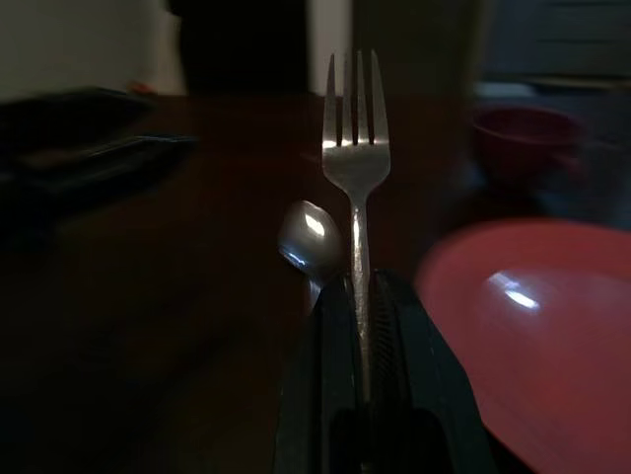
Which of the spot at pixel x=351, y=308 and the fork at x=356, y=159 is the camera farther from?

The fork at x=356, y=159, by depth.

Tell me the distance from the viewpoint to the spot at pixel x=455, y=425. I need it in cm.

The depth is 6.2 cm.

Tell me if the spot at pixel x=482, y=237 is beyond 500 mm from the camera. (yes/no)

no

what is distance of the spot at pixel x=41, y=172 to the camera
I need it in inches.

It's about 6.1 in away.

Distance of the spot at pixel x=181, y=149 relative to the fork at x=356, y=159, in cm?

Close to 9.2 cm.

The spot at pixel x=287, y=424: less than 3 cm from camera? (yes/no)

no

